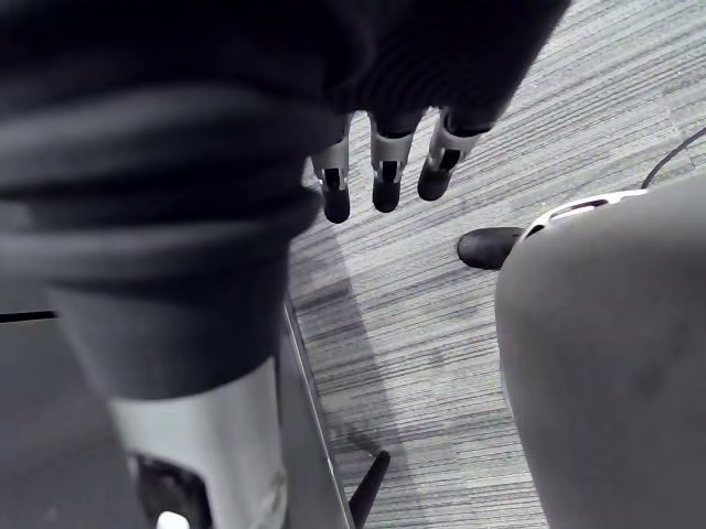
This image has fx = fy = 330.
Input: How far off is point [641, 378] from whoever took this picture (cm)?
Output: 11.2 cm.
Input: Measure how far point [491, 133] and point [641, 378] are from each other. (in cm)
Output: 56.3 cm.
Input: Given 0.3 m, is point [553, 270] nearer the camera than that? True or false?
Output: True.
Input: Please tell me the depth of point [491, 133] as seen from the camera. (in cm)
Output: 57.5 cm.
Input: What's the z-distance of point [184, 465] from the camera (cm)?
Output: 6.3 cm.
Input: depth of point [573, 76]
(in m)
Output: 0.527 m.
